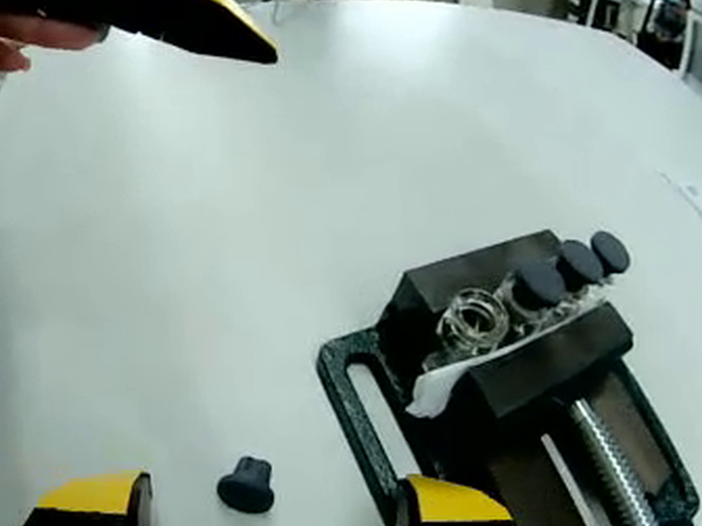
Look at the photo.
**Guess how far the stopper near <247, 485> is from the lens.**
About 121 millimetres

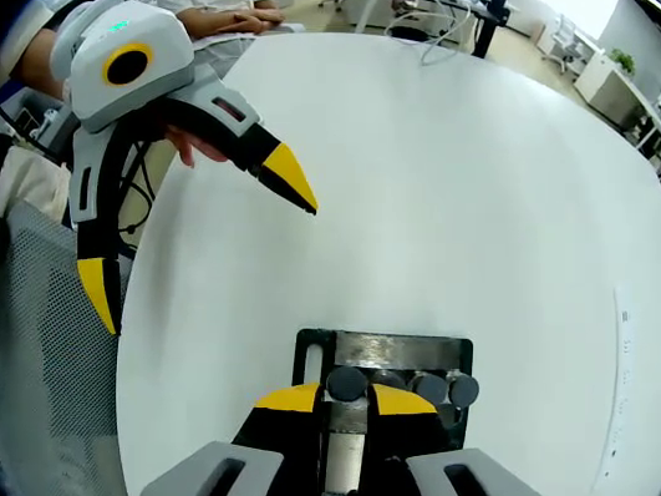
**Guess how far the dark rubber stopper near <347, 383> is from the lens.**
About 117 millimetres

